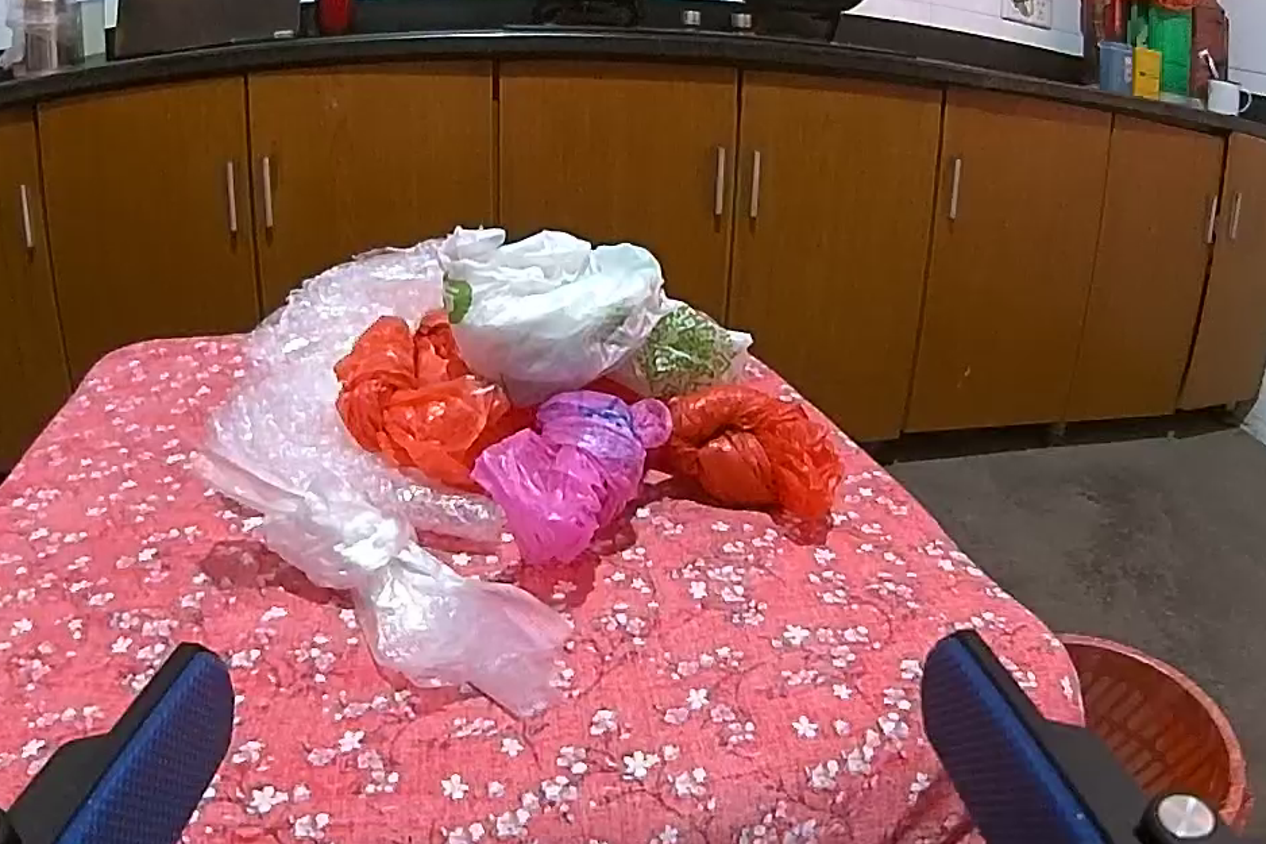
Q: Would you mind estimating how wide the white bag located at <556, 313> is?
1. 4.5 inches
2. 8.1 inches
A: 1
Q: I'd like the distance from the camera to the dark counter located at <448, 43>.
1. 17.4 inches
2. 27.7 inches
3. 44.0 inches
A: 3
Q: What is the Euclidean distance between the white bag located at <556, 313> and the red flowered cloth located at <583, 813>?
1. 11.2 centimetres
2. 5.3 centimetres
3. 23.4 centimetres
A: 3
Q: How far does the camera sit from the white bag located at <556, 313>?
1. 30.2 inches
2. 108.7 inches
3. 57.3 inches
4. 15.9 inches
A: 4
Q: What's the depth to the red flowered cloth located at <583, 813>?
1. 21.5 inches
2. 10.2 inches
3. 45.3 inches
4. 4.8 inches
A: 2
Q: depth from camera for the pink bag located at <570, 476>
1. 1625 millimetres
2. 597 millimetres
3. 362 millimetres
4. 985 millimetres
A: 3
